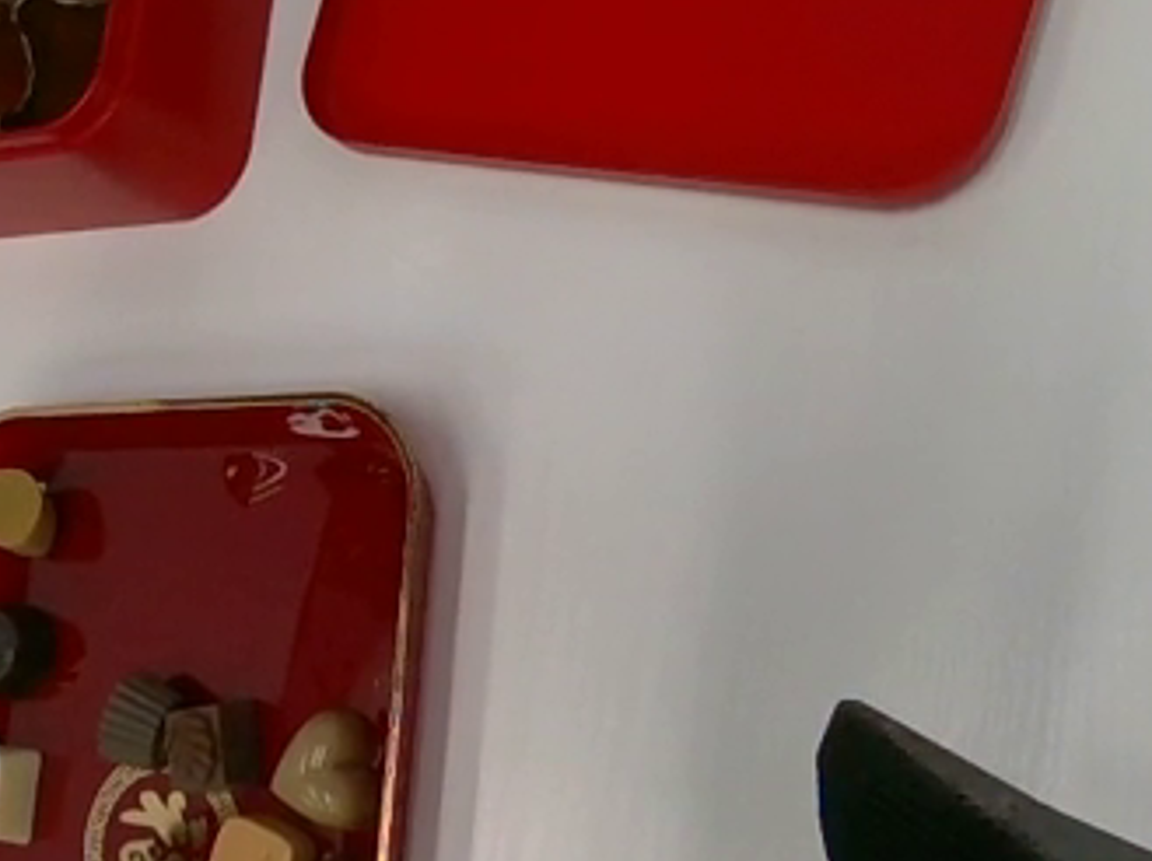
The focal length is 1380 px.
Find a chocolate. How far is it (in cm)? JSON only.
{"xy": [5, 652], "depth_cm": 39.1}
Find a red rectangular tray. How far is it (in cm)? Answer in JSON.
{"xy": [152, 145], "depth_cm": 36.8}
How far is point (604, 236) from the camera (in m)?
0.335
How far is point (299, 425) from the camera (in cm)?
35.7
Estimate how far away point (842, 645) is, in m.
0.292
